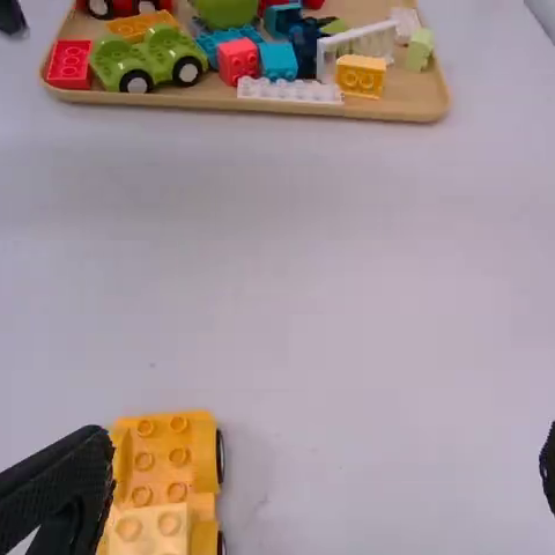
Estimate how much forward motion is left before the fingertips draw even with the shallow tan rectangular tray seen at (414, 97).
Answer:
0.421 metres
How far forward, along the gripper's axis, is the yellow block seen at (361, 74) from the tips of the jaws?
Answer:
0.402 metres
hand lined up w/ the yellow block seen at (361, 74) to within 0.03 metres?
Answer:
no
If I want the jaws centered on the shallow tan rectangular tray vertically in the wrist view, how far up or down do I go?
Answer:
0.042 metres up
In the photo, does the shallow tan rectangular tray appear to the left of the hand?
Answer:
no
